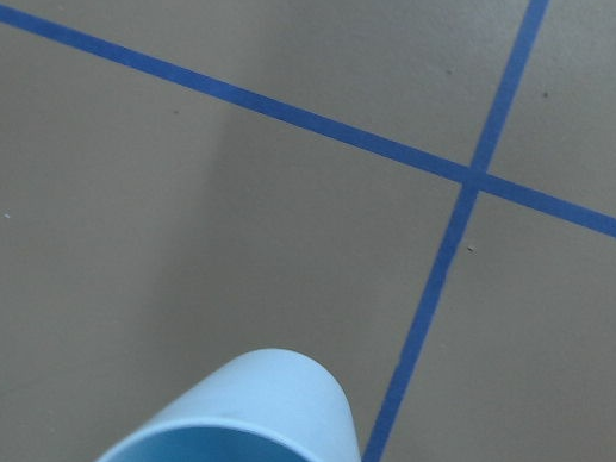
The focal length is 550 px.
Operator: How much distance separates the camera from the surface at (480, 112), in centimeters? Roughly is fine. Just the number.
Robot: 32
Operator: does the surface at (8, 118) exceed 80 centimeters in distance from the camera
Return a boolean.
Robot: False
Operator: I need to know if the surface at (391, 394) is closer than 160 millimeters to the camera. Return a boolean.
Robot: False
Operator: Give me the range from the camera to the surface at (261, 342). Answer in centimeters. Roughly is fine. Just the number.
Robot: 34
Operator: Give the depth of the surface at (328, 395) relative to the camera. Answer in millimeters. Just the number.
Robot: 178
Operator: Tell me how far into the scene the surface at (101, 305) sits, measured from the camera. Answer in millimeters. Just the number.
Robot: 350
